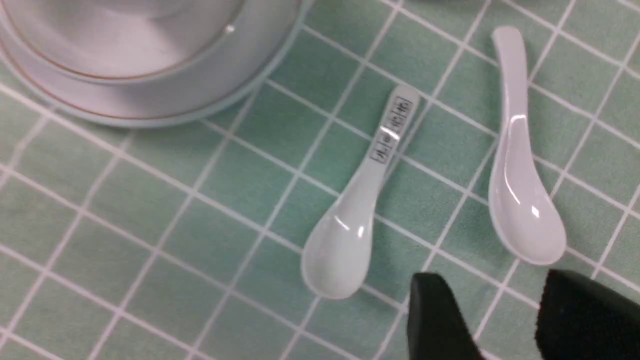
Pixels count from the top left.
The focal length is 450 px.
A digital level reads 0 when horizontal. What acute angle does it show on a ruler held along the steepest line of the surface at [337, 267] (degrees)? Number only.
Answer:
22
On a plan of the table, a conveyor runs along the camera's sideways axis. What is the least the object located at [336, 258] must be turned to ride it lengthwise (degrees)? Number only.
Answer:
70
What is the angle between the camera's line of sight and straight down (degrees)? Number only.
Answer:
5
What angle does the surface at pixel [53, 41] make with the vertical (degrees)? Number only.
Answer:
18
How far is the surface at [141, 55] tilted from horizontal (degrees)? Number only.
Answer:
12
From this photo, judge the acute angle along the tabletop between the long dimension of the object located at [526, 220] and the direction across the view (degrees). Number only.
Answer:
83
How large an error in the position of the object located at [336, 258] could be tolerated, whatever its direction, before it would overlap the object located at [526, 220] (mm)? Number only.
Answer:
47
